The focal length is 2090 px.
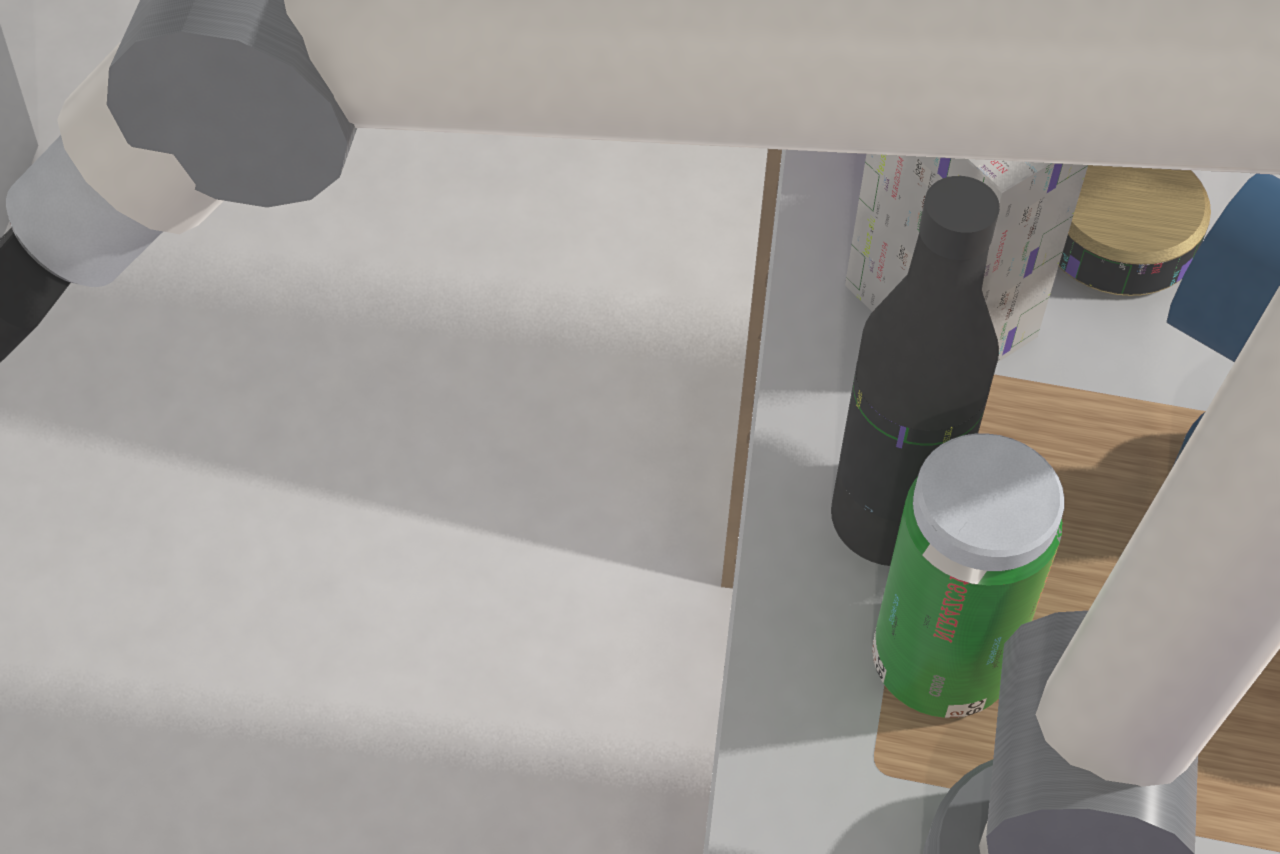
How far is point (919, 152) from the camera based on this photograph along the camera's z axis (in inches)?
22.24

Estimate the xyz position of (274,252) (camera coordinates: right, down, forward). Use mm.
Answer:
(-394, -188, 2252)

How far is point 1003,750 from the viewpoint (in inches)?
31.31

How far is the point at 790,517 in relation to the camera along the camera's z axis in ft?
3.354

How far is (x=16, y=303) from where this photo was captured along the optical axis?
68.6 cm

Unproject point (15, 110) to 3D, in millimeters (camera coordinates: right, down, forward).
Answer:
(-671, -340, 2245)

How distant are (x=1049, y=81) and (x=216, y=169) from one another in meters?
0.283

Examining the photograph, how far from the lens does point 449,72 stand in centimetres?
61.2

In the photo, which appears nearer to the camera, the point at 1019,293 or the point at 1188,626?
the point at 1188,626

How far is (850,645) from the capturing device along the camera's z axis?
98.2 cm

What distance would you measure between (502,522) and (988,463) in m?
1.230

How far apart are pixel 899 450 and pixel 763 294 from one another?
0.730m

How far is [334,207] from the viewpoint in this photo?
2.290 m

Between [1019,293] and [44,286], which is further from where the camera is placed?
[1019,293]

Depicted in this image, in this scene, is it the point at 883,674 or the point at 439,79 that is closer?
the point at 439,79

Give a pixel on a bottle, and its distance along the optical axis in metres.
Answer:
(918,367), 0.886 metres

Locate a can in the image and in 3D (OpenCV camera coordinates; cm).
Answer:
(1135, 229), at (25.8, -10.3, 108.7)

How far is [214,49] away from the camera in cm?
62.7

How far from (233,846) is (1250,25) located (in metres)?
1.530
